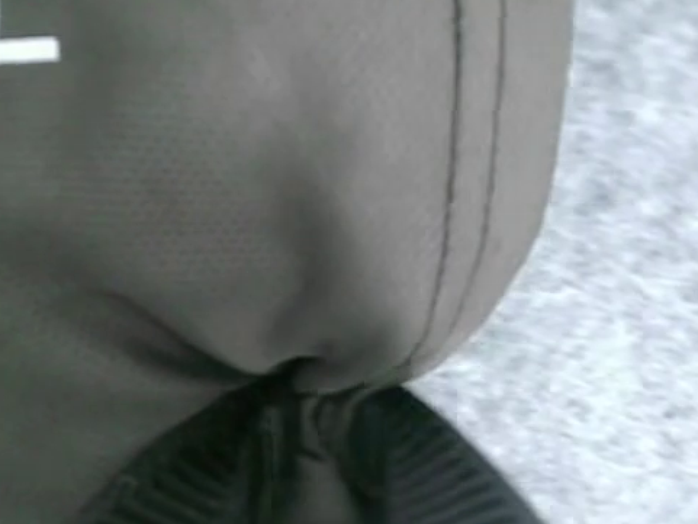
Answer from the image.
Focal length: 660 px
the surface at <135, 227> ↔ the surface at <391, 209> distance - 1.5 inches.
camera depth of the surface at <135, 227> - 4.0 inches.
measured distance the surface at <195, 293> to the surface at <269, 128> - 1.2 inches.
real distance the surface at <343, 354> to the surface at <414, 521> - 1.2 inches.
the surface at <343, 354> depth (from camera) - 4.3 inches.
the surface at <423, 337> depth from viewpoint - 4.3 inches.
